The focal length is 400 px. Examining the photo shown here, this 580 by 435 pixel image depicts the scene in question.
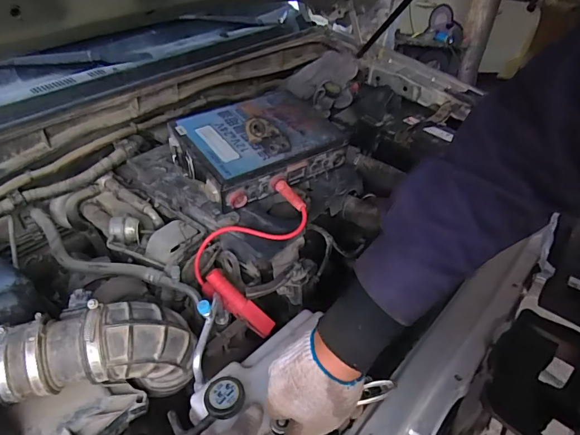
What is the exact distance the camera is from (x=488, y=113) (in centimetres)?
35.5

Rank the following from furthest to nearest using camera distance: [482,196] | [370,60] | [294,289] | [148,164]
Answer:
[370,60], [148,164], [294,289], [482,196]

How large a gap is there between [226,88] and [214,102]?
0.167 feet

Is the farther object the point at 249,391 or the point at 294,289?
the point at 294,289

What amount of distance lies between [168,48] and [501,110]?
840 mm

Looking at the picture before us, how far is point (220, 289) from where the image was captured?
25.60 inches

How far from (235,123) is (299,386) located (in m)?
0.55

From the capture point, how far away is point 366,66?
1.24m

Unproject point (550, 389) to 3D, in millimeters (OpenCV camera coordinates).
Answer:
(398, 263, 619)

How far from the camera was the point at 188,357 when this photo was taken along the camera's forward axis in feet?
1.84

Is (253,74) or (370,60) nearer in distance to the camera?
(253,74)

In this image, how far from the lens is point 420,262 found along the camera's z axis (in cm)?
37.0

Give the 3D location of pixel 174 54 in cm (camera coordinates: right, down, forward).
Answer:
(-26.8, -38.0, 94.2)

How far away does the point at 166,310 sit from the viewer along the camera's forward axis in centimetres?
55.5

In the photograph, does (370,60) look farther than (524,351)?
Yes

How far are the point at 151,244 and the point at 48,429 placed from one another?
351mm

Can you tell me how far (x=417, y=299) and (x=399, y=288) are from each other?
0.85 inches

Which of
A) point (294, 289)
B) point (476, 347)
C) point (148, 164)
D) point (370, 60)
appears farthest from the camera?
point (370, 60)

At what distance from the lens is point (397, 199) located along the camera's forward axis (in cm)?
39.1

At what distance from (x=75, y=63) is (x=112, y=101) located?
139 millimetres

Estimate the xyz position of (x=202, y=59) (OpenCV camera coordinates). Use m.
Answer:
(-0.200, -0.362, 0.926)

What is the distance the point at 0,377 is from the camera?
0.45 meters

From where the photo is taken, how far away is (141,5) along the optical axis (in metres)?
0.70
